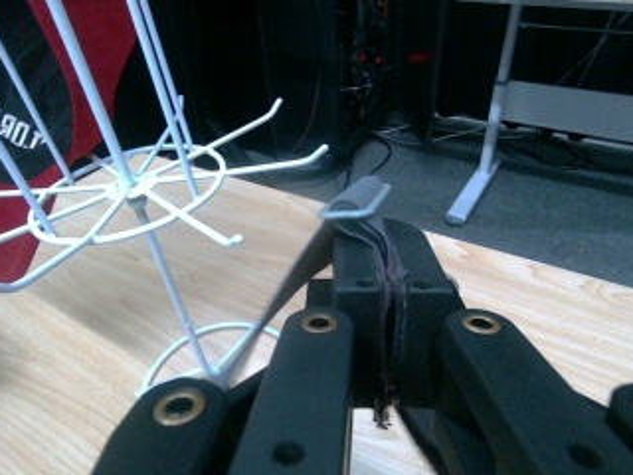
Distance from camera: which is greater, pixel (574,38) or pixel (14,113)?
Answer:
pixel (574,38)
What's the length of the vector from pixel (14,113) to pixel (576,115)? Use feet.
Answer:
5.2 ft
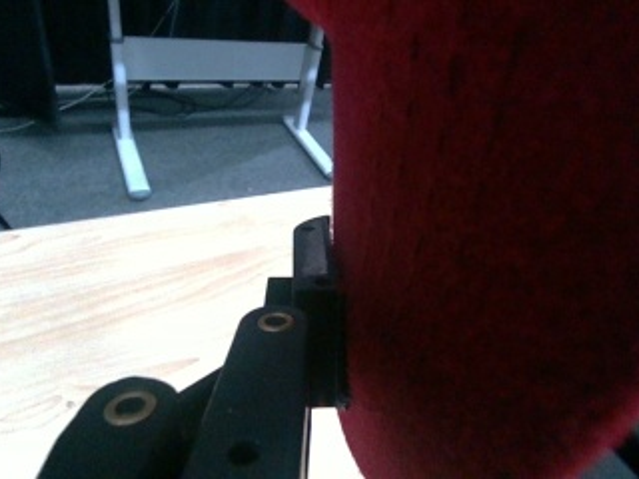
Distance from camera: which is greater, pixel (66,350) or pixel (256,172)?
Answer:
pixel (256,172)
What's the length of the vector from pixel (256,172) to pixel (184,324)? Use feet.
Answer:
4.5 ft
